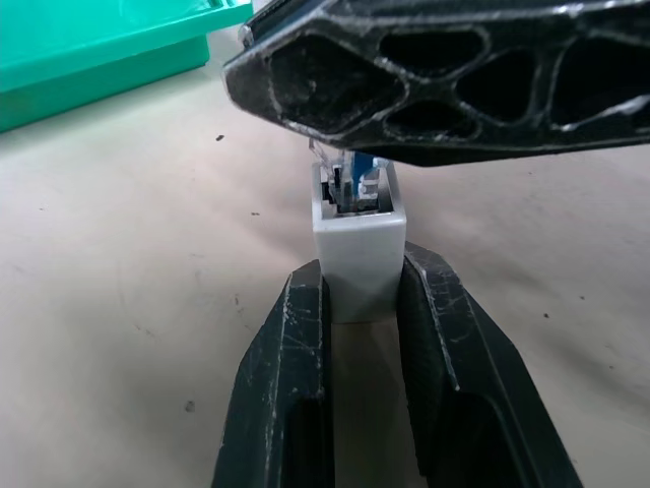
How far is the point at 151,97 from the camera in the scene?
16.9cm

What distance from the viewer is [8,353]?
89mm

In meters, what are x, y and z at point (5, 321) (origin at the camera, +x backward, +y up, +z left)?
(-0.095, -0.018, 0.077)

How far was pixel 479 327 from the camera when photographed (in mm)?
66

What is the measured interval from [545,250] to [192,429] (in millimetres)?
98

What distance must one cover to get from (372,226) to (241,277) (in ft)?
0.136

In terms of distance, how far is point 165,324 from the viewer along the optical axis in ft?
0.310

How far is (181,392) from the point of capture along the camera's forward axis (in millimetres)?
83

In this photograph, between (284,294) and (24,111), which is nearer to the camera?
(284,294)

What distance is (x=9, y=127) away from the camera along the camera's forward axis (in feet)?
0.477

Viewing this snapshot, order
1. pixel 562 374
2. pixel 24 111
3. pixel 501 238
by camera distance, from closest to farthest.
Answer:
pixel 562 374 → pixel 501 238 → pixel 24 111

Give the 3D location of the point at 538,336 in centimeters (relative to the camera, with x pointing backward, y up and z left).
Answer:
(-9.0, -2.1, -4.8)

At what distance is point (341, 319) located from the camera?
0.097 metres

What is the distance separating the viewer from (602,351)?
3.49 inches

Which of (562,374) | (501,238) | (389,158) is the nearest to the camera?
(389,158)

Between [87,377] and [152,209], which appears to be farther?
[152,209]

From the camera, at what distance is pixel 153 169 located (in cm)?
13.6

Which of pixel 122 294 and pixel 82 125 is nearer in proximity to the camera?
pixel 122 294

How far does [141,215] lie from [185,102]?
2.70 inches

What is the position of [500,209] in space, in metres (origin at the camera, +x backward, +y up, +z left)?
(-0.121, 0.011, -0.053)

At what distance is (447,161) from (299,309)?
36 mm

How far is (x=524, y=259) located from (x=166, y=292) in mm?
94
